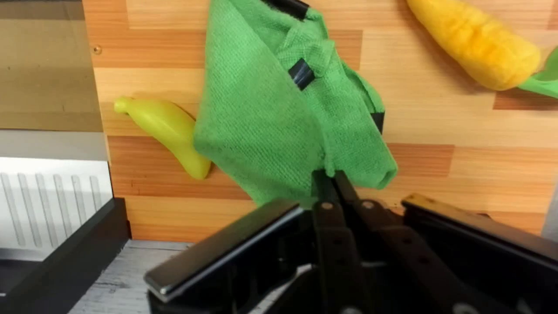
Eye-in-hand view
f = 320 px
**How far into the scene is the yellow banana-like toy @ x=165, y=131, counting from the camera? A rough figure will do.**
Approx. 11 inches.

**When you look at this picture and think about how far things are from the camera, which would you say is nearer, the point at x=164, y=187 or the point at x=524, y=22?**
The point at x=524, y=22.

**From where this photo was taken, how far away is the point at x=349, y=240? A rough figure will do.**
Approx. 4 inches.

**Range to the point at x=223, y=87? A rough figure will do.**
Approx. 8 inches.

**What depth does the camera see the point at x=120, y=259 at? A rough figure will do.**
Approx. 12 inches.

